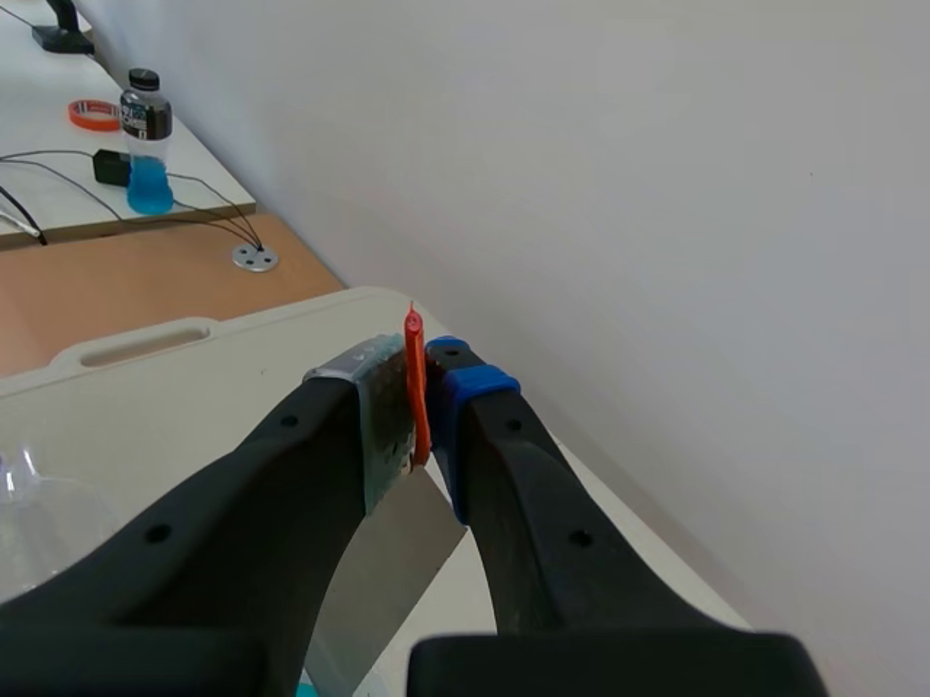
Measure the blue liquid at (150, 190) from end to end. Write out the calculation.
Physical span ≈ 9.0 cm
Edge pixels: (150, 157), (150, 214)
Span in the image = 214 − 157 = 57 px
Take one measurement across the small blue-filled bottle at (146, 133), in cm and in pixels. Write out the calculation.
Physical span ≈ 22.4 cm
Edge pixels: (146, 70), (146, 214)
Span in the image = 214 − 70 = 144 px
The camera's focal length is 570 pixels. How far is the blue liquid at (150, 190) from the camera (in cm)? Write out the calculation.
Depth = focal length × physical span ÷ span in the image = 570 × 9.0 ÷ 57 = 90.0 cm
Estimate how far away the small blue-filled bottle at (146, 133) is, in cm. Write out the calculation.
Depth = focal length × physical span ÷ span in the image = 570 × 22.4 ÷ 144 = 88.7 cm
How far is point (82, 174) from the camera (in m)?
0.940
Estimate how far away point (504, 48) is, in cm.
63.1
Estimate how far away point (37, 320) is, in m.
0.720
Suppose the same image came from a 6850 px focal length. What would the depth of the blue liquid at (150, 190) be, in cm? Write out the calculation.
Depth = focal length × physical span ÷ span in the image = 6850 × 9.0 ÷ 57 = 1081.6 cm
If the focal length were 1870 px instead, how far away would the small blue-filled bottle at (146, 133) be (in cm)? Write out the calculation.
Depth = focal length × physical span ÷ span in the image = 1870 × 22.4 ÷ 144 = 290.9 cm
